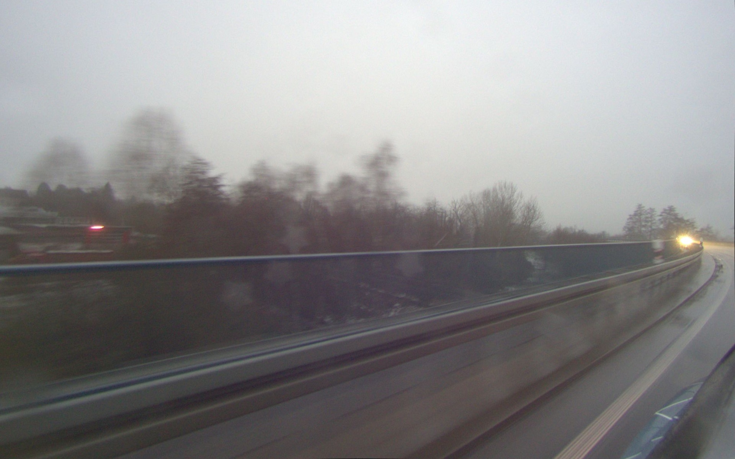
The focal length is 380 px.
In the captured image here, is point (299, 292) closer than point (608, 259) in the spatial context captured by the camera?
No

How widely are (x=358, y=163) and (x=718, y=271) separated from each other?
17676 mm

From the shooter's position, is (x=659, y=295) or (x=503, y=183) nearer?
(x=659, y=295)

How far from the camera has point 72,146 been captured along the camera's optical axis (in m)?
26.4

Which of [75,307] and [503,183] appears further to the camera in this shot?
[503,183]

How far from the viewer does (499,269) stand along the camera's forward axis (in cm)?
614

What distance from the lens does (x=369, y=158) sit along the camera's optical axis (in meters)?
24.1

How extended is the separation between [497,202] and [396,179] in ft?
168

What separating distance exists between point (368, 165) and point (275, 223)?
1056 centimetres

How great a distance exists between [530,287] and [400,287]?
17042mm

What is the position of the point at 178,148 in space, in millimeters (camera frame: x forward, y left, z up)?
(23942, 11627, 4646)

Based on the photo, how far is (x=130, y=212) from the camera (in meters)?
21.4

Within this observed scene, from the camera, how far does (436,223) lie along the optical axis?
24.9 metres

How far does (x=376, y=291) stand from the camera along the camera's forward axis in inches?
988

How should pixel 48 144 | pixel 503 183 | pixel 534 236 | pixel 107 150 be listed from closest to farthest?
pixel 107 150 < pixel 48 144 < pixel 503 183 < pixel 534 236

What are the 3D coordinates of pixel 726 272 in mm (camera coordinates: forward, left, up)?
(14688, -14065, -1758)

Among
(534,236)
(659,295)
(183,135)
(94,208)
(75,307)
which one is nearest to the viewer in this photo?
(659,295)

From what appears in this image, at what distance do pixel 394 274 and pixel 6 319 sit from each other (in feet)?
54.5

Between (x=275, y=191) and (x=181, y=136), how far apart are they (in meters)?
6.93

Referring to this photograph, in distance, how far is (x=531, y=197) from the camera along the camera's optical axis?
65.9 m

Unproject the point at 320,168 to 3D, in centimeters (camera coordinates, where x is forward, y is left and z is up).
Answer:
(2697, 300, 390)

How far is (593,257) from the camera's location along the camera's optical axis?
9272 millimetres

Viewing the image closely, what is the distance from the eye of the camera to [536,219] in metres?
76.6
